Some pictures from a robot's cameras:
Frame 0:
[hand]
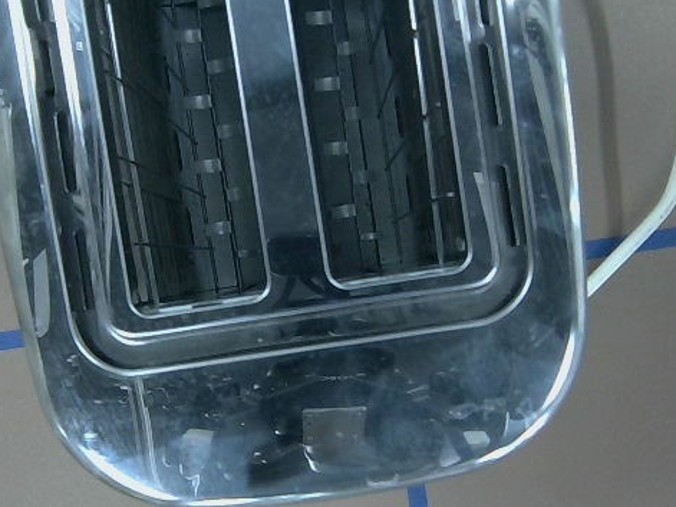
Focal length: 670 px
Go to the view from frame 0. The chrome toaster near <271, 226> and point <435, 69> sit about 6.2 centimetres from each other.
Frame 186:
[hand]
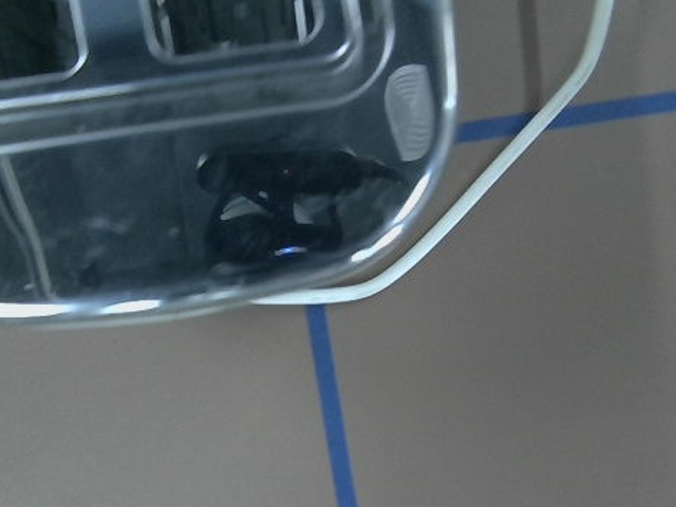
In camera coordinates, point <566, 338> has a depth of 34.9 centimetres.
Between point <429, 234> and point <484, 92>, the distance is 7.5 centimetres.
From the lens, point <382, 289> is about 34.0 centimetres away.
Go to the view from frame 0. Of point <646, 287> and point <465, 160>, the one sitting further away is point <646, 287>.
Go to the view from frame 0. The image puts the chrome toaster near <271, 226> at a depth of 17.5 centimetres.
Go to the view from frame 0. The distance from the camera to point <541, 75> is 17.6 centimetres.
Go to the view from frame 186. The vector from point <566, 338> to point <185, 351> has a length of 19.6 centimetres.
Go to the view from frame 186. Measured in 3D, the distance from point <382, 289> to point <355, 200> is 19.0 centimetres.
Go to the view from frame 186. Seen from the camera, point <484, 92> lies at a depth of 33.8 centimetres.
